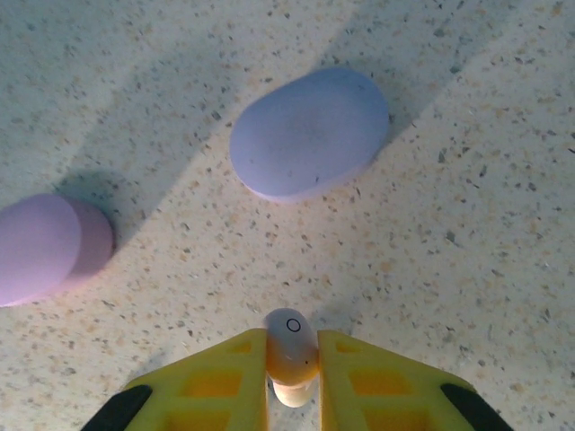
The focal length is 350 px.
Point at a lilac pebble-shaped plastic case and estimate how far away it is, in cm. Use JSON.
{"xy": [312, 134], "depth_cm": 12.3}
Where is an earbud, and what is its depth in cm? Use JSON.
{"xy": [292, 354], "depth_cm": 9.0}
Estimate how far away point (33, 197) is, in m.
0.14
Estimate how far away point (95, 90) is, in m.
0.17
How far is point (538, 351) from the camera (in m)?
0.12
